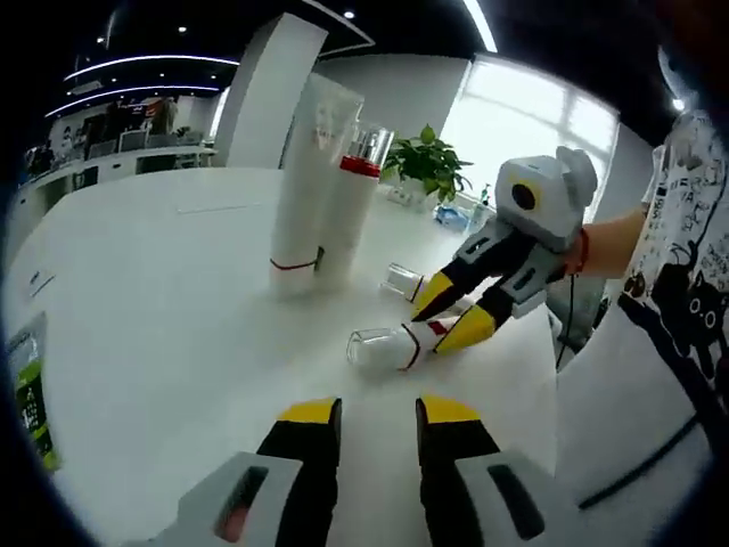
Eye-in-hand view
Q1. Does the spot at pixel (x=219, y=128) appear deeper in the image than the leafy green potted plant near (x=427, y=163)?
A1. Yes.

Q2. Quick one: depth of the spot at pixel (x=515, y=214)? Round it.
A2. 0.17 meters.

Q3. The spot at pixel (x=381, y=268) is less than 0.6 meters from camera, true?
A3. Yes.

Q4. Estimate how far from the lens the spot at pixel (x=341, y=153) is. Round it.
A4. 0.18 meters.

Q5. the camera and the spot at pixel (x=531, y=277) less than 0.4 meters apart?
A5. Yes.

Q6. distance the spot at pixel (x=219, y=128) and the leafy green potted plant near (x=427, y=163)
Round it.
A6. 2.59 meters.

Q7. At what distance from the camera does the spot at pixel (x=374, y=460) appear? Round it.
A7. 0.11 meters.

